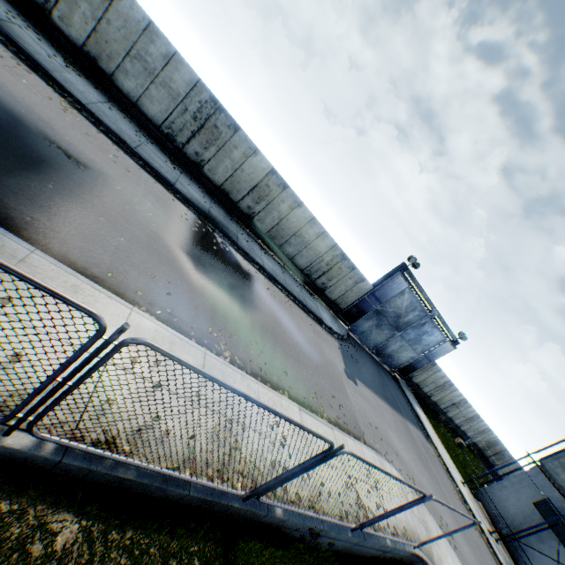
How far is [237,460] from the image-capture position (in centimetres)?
541

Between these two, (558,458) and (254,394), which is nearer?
(254,394)

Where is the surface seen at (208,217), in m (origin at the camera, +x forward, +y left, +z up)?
(12.74, 3.32, 2.93)

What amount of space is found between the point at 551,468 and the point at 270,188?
2652 cm

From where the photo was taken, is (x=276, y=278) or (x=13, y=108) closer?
(x=13, y=108)

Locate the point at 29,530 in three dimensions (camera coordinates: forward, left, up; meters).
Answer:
(3.03, 2.71, -2.65)

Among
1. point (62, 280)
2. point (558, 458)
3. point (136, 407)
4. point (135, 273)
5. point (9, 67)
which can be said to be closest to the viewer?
point (136, 407)

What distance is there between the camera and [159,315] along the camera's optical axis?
659 cm

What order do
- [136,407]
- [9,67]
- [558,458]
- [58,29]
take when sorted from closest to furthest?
[136,407]
[9,67]
[58,29]
[558,458]

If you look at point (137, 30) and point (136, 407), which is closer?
point (136, 407)

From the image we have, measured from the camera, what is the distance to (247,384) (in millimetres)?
7293

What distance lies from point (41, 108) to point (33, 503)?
9.81m

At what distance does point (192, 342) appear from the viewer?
662 centimetres

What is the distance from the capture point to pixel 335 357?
1548 centimetres

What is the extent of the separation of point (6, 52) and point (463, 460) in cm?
3659

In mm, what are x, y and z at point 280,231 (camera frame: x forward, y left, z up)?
(16859, 132, 3029)

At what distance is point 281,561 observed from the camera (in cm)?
495

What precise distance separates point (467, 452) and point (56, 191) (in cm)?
3864

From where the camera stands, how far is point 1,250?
14.5 feet

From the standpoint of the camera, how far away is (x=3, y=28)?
28.6ft

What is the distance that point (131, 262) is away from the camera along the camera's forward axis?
6988 mm

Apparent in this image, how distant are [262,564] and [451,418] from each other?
37.1 m

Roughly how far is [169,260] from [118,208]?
195cm
